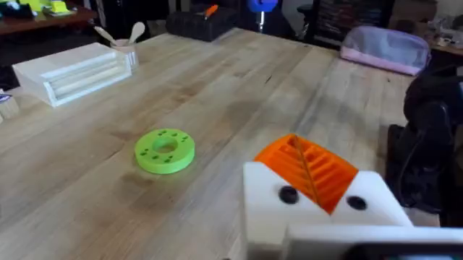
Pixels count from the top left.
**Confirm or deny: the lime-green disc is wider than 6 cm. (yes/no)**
yes

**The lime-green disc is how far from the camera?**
It's 42.3 cm away.

